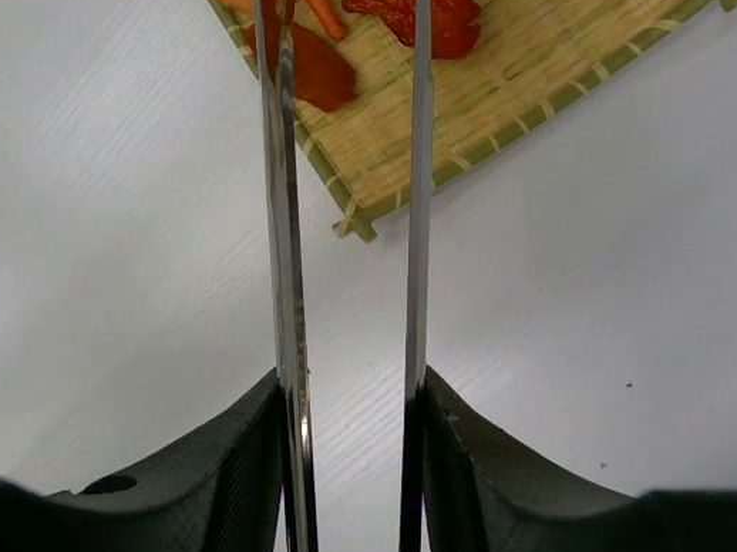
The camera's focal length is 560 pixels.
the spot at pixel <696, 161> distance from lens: 28.2 centimetres
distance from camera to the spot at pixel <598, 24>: 27.7 centimetres
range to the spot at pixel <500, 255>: 30.3 centimetres
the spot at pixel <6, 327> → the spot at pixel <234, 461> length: 35.1 centimetres
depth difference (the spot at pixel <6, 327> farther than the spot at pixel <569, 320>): 5.9 centimetres
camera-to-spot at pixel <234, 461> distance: 8.5 centimetres
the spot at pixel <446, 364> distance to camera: 31.5 centimetres
